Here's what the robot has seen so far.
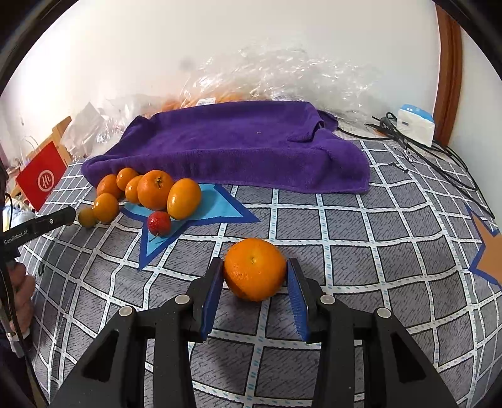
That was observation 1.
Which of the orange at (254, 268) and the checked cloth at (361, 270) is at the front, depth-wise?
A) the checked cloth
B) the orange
B) the orange
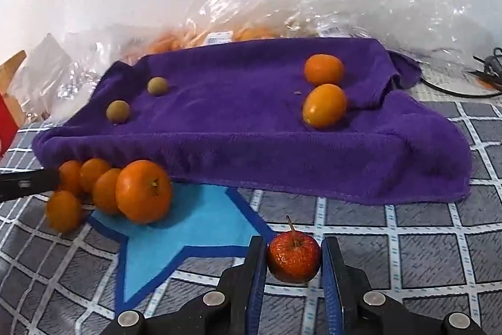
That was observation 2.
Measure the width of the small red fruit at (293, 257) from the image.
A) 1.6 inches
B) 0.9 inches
B) 0.9 inches
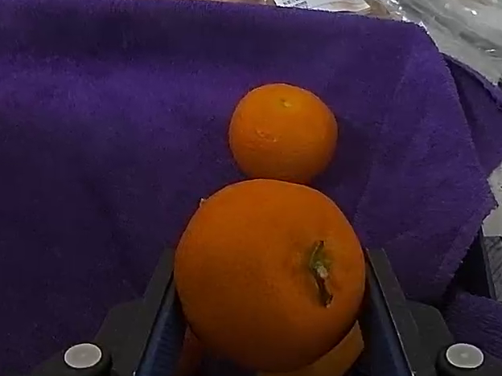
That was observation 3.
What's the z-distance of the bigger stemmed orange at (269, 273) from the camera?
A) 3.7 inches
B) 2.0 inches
A) 3.7 inches
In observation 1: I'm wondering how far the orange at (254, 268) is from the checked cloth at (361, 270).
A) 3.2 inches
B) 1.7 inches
A) 3.2 inches
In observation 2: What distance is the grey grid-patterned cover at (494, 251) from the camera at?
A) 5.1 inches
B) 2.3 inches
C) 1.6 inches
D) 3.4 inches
A) 5.1 inches
